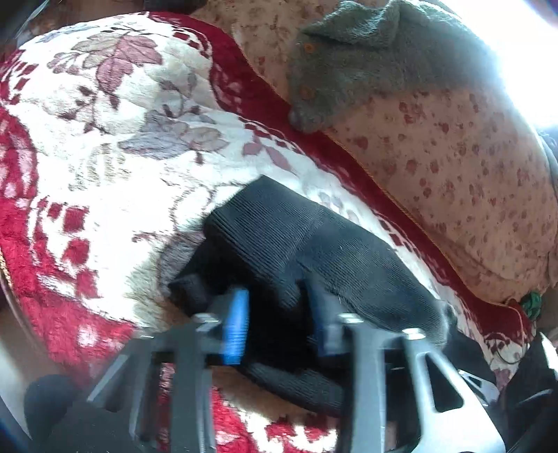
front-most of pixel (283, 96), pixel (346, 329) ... pixel (346, 329)
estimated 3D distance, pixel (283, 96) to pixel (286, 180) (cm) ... 25
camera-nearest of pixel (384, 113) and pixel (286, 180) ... pixel (286, 180)
